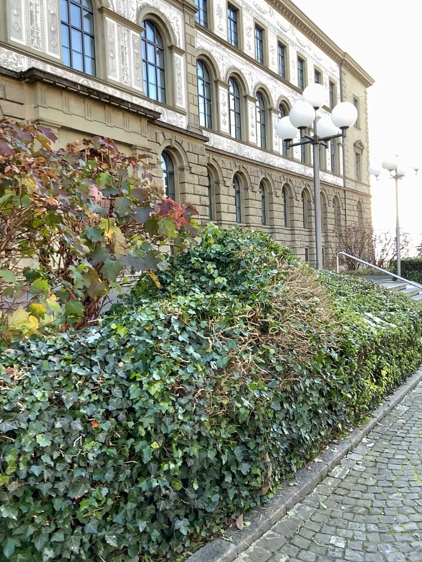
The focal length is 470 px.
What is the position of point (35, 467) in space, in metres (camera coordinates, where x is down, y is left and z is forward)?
(0.77, 0.70, 1.86)

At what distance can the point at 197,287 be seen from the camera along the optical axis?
342cm

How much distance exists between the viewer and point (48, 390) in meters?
2.05

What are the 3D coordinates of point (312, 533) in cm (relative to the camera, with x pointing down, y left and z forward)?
(160, -63, 288)

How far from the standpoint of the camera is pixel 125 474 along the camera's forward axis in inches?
88.7

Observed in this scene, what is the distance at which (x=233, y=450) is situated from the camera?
2934mm

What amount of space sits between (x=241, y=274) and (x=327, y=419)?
59.9 inches

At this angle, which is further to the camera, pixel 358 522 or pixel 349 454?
pixel 349 454

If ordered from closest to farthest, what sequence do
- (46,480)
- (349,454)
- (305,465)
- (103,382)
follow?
1. (46,480)
2. (103,382)
3. (305,465)
4. (349,454)

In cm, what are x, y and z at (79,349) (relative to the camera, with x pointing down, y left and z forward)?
(38, 67, 238)

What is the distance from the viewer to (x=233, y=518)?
294cm

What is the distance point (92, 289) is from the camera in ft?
9.51

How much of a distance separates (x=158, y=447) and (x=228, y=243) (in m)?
2.03

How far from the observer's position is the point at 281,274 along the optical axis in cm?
404

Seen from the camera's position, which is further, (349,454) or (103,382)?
(349,454)

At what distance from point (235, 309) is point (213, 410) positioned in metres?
0.70

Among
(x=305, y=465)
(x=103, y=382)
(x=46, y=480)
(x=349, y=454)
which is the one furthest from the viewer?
(x=349, y=454)

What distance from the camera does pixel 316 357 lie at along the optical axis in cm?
394

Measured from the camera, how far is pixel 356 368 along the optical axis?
15.8ft

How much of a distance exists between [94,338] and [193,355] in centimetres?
59

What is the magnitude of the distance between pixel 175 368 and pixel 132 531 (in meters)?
0.82

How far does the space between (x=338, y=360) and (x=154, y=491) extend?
2663 mm
